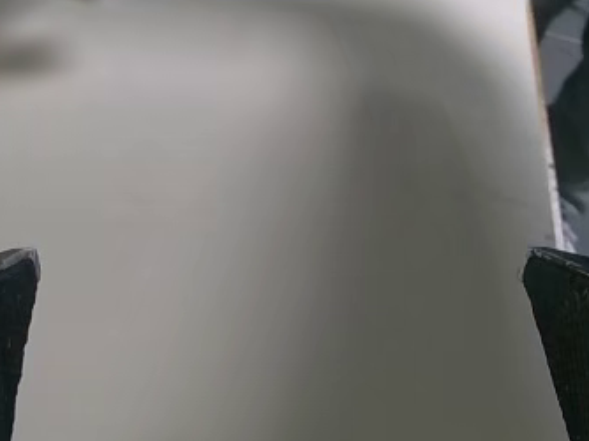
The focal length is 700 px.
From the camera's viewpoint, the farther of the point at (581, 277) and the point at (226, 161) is the point at (226, 161).
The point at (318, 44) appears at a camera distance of 0.303 m.
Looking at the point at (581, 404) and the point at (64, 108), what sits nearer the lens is the point at (581, 404).
